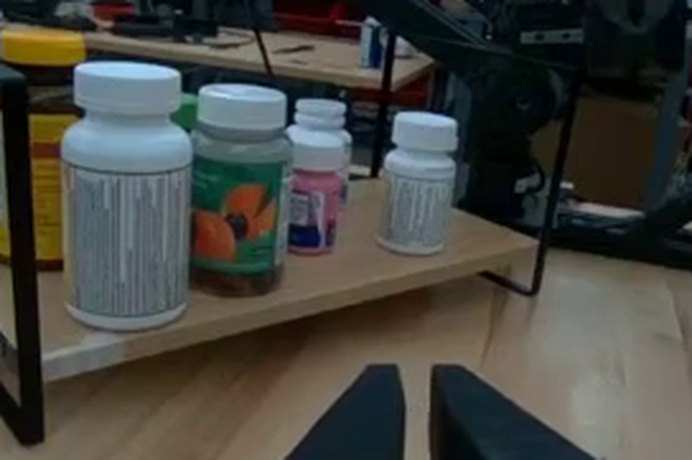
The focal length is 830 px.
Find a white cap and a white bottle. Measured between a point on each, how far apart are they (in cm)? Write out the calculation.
White cap: pixel (131, 90), depth ~ 38.6 cm
White bottle: pixel (125, 146), depth ~ 39.0 cm
Offset in the image plane ~ 2.6 cm
Depth offset = 39.0 - 38.6 = 0.4 cm
Total distance = sqrt(offset in the image plane**2 + depth offset**2) = sqrt(2.6**2 + 0.4**2) = 2.6 cm
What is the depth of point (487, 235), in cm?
64.5
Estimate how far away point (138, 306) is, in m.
0.42
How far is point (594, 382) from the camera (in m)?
0.53
